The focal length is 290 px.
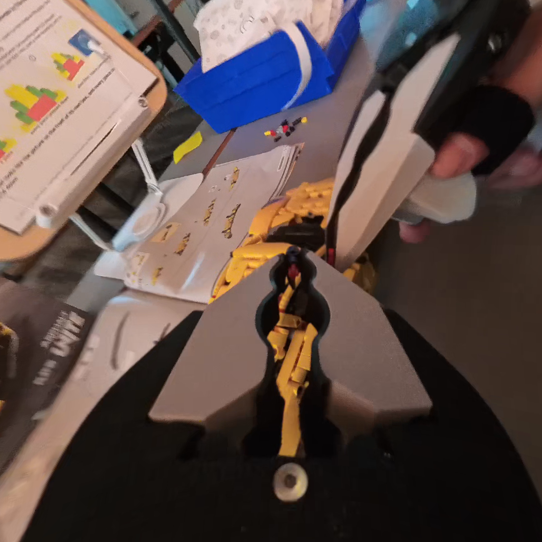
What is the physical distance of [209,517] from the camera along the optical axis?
4.5 cm

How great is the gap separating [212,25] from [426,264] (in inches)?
23.32

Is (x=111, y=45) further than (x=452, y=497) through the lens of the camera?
Yes

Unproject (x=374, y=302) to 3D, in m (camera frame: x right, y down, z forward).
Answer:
(0.036, 0.011, 0.096)

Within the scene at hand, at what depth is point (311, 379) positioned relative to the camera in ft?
0.551

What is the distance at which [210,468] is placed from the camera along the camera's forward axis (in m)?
0.051

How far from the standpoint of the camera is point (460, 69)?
9.9 cm

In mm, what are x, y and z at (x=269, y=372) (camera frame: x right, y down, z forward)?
(0, 26, 74)

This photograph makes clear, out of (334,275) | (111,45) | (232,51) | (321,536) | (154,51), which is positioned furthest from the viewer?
(154,51)

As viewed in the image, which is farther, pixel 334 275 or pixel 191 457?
pixel 334 275

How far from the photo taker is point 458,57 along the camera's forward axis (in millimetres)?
101

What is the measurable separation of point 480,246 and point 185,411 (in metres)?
0.219

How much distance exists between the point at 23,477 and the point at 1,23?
0.505 meters

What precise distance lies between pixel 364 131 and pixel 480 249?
125mm

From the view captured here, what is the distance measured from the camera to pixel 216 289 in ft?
0.725

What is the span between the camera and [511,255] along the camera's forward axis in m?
0.180

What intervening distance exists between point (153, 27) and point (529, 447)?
2.220 m

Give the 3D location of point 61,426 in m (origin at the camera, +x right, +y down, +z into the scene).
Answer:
(-0.228, 0.173, 0.336)

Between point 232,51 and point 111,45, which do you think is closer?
point 111,45

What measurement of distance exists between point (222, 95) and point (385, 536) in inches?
23.48

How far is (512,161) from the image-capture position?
14.0 cm

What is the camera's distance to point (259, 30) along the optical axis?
0.495 metres

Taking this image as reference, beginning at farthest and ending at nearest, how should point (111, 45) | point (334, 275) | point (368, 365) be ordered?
point (111, 45), point (334, 275), point (368, 365)
